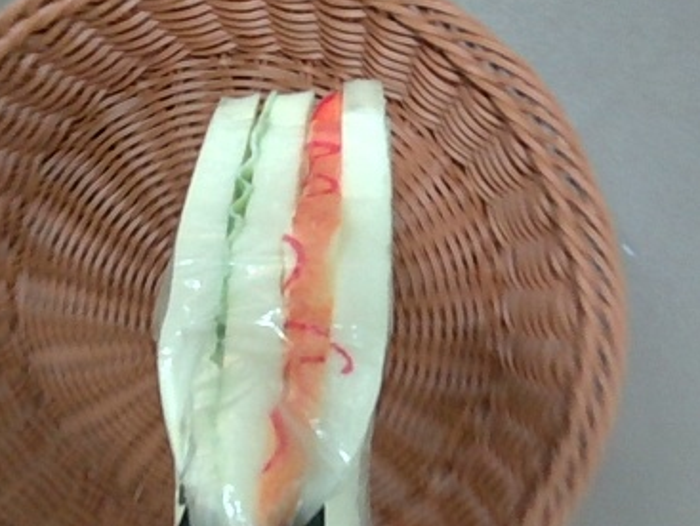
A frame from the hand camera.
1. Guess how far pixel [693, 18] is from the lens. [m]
0.30
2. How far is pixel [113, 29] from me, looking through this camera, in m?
0.28
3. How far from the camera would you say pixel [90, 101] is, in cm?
31
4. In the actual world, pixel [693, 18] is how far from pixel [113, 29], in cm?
23
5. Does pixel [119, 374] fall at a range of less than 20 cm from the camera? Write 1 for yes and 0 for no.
0
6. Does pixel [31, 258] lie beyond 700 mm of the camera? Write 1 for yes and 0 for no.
0
